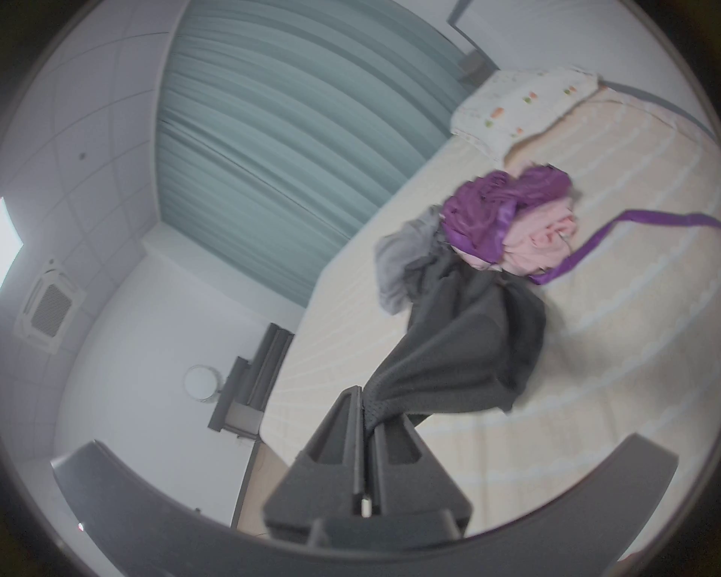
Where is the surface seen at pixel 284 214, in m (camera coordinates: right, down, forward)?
(-0.748, -0.733, 1.785)

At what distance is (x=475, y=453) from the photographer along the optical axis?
0.186 metres

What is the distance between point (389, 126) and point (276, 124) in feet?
2.802

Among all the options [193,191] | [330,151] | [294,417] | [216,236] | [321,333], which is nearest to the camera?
[294,417]

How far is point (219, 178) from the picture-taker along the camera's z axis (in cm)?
152.3

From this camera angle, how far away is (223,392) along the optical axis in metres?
1.891

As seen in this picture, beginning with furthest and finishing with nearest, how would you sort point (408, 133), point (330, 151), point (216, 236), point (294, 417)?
point (216, 236)
point (330, 151)
point (408, 133)
point (294, 417)

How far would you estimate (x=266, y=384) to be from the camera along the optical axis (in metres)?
2.241

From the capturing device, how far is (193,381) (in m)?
1.954

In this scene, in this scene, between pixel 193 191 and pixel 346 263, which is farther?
pixel 193 191

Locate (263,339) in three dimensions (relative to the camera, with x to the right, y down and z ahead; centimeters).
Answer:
(-135.4, 70.9, 251.4)

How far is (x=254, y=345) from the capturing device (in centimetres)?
268.7

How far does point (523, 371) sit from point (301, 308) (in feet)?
10.084

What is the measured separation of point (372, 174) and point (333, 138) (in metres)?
0.402

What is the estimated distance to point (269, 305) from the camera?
8.978 ft

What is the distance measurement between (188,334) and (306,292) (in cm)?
186.4

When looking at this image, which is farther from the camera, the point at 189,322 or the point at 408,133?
the point at 189,322

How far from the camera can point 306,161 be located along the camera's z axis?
136.1cm

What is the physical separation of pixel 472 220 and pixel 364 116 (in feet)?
4.269

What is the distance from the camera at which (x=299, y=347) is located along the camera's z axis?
114.2cm

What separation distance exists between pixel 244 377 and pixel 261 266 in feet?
4.890

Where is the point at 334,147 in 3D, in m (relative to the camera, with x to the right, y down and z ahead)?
(-0.194, -1.056, 1.253)

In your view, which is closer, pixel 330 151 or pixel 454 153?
pixel 454 153
